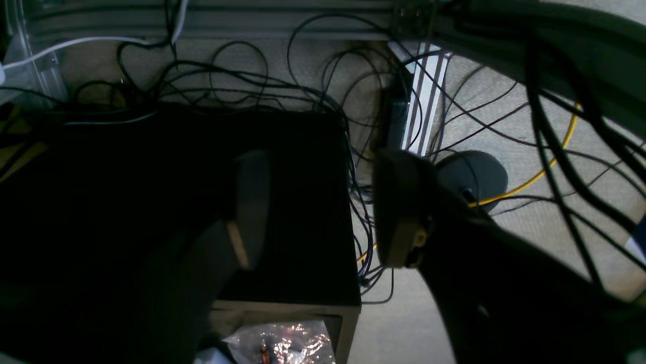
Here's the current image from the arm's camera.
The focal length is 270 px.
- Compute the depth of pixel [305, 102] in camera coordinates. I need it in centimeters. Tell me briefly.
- It's roughly 62.2 cm from the lens.
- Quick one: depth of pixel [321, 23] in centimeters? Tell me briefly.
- Roughly 53.1 cm.
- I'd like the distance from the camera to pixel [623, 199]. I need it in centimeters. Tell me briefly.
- Somewhere near 77.7 cm.
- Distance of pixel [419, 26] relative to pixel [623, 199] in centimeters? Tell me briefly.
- Approximately 81.4 cm.
